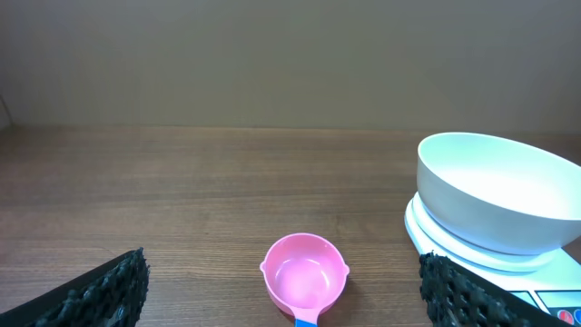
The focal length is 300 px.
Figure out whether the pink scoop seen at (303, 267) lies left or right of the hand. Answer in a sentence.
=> The pink scoop seen at (303, 267) is positioned to the gripper's right.
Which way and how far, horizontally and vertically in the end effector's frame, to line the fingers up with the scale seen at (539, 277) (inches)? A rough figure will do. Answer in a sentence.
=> To line the gripper up with the scale seen at (539, 277) in its own frame, it should move 9 inches to the right and 6 inches down.
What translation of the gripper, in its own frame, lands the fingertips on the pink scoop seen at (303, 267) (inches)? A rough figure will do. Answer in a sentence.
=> The TCP reaches the pink scoop seen at (303, 267) after a tool-frame translation of 1 inch to the right, 6 inches down and 6 inches forward.
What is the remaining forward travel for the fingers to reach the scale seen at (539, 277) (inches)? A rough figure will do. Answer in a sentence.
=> In the gripper's forward direction, the gap from the tips to the scale seen at (539, 277) measures 5 inches.
